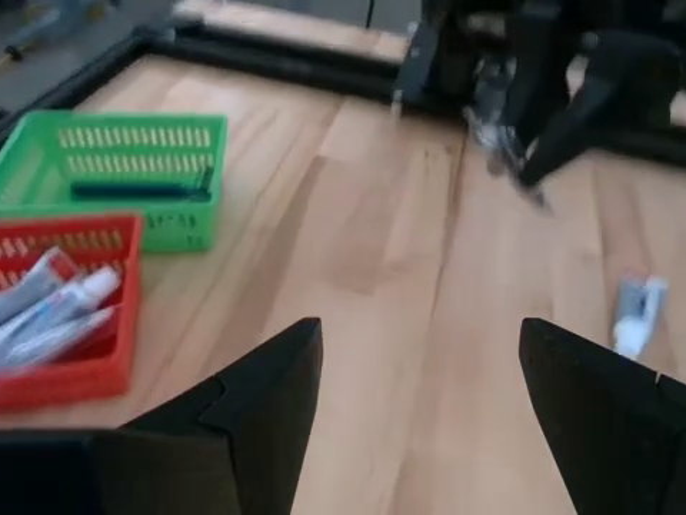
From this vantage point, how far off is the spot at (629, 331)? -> About 312 millimeters from the camera.
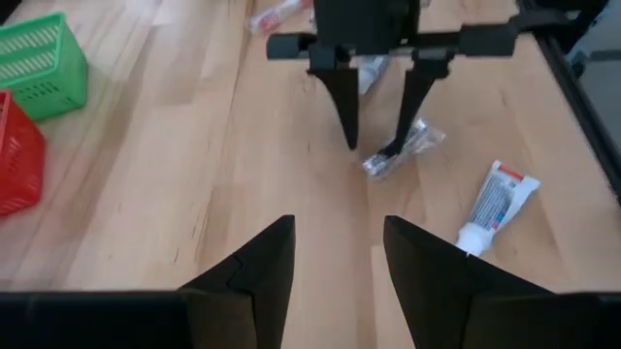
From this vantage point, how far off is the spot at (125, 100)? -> About 361 millimeters from the camera.
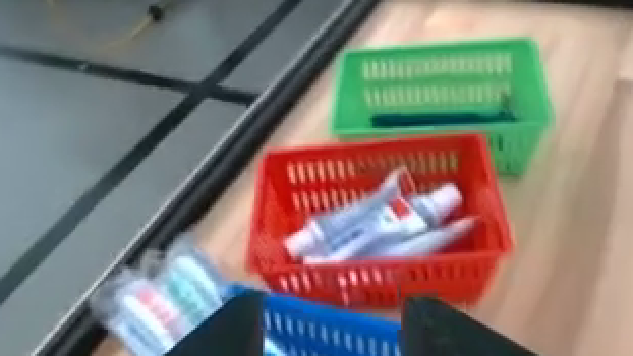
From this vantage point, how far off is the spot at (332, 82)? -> About 617 millimeters from the camera.
